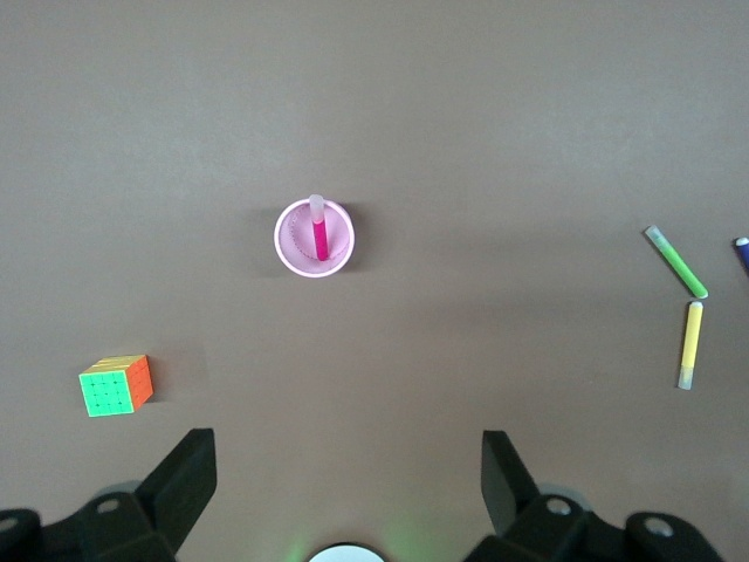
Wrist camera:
Is the tool tip left of the pink marker @ column 316, row 199? True or false? false
How far vertically does the pink marker @ column 316, row 199 sit from the gripper's forward line, in the gripper's own frame (mm)? Tell me briefly. Shift 126 mm up to line up.
please estimate depth for the pink marker @ column 316, row 199
(in mm) Tell me briefly. The camera is 489 mm from the pink marker @ column 316, row 199.
